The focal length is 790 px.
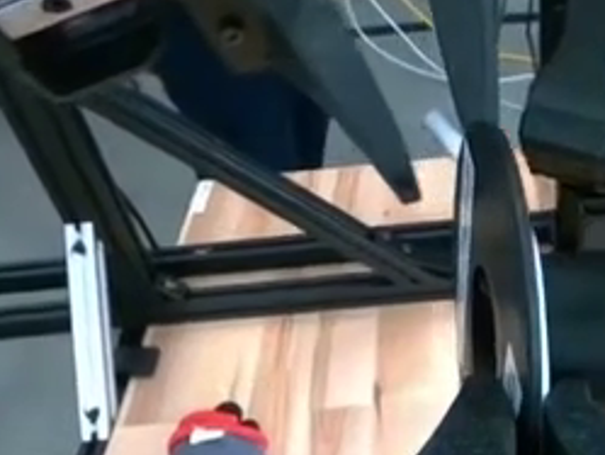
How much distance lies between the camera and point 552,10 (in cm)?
52.7

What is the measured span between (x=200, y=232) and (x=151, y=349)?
0.140 m

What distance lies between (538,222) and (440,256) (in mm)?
93

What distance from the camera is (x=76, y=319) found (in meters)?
0.590

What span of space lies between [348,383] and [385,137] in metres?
0.432

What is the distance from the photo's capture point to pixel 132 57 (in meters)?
0.217

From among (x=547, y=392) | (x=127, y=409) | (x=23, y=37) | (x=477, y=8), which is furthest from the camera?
(x=127, y=409)

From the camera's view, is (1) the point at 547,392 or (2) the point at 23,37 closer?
(1) the point at 547,392

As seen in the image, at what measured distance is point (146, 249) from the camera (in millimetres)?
638

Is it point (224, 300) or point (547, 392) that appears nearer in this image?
point (547, 392)

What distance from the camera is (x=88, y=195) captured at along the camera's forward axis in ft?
1.915

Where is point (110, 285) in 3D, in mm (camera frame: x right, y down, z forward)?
(-142, 46, 631)

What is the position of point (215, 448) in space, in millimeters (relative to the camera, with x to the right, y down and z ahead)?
(-51, 133, 478)

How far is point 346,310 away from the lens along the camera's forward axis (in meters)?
0.622

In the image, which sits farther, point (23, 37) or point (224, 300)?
point (224, 300)

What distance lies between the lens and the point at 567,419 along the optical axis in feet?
0.277

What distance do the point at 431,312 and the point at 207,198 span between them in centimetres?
27.4

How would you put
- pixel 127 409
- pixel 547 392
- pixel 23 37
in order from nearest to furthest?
pixel 547 392, pixel 23 37, pixel 127 409

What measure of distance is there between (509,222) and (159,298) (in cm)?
55.3

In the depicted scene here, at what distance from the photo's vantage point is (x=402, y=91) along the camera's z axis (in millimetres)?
2340

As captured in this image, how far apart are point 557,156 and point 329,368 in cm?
22.4

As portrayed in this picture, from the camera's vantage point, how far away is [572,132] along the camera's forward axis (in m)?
0.498

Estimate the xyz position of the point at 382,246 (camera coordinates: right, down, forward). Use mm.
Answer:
(61, 15, 582)
